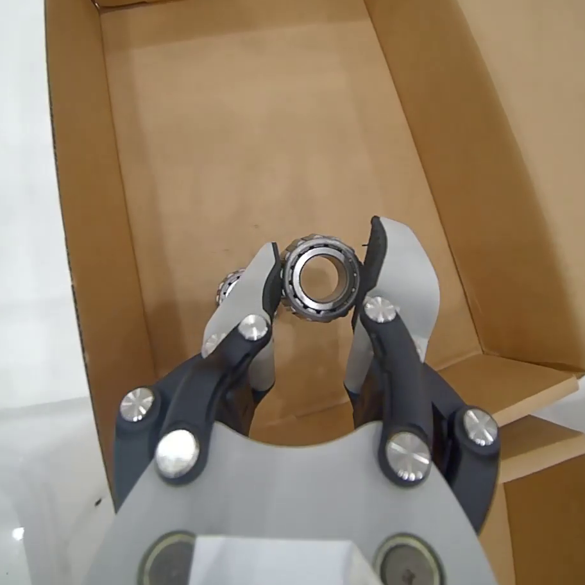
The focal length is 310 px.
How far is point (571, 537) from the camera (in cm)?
12.9
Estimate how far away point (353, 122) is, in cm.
21.2
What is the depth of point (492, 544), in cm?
16.8
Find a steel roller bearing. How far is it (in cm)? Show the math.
Location: (321, 309)
Edges: (321, 235), (321, 321)
Size in the image = 321 - 235 = 86 px
Actual size ≈ 3.4 cm
Distance from the camera = focal length * actual size / size in the image = 310 * 3.4 / 86 = 12.3 cm
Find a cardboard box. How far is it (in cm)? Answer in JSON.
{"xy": [514, 90], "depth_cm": 15.3}
